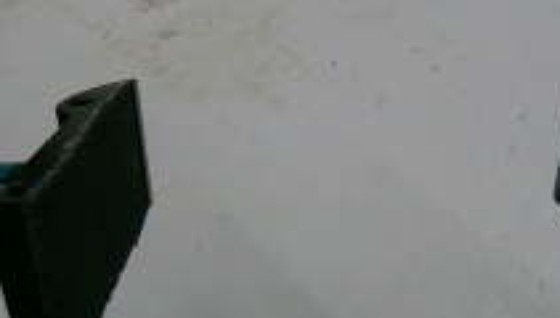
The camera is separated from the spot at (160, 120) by 24 centimeters.
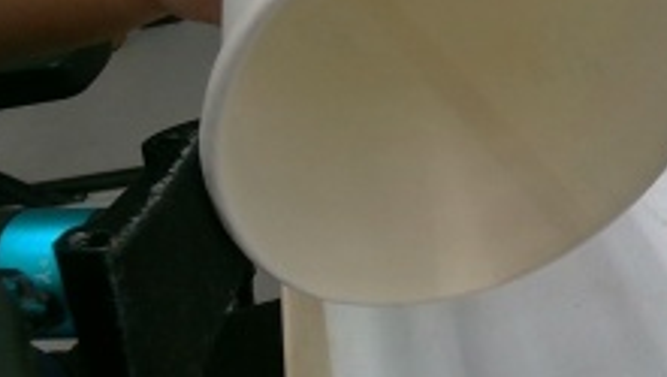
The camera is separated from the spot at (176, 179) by 9 centimeters.
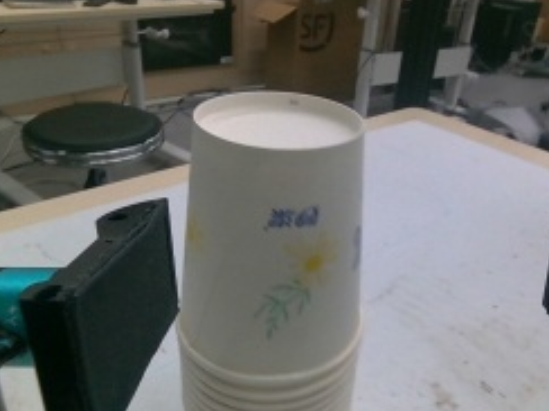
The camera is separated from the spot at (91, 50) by 182 centimeters.
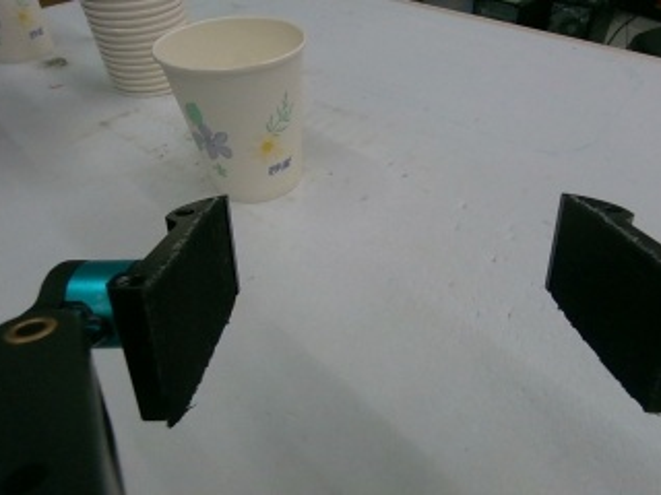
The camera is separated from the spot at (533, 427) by 15 centimeters.
